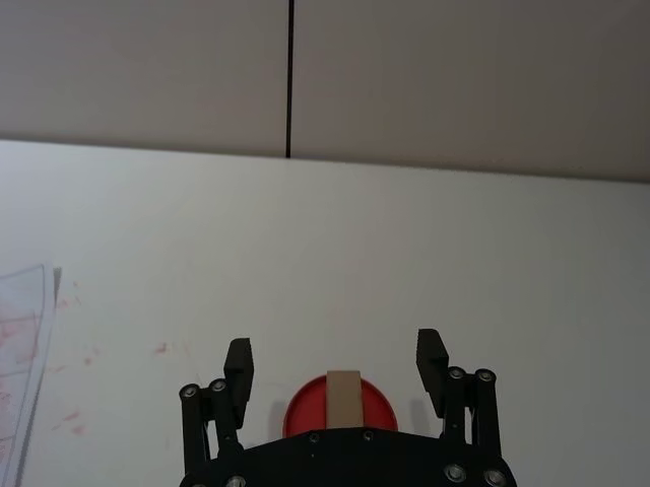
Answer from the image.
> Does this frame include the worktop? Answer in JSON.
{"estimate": true}
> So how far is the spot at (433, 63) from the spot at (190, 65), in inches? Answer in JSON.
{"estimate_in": 8.1}
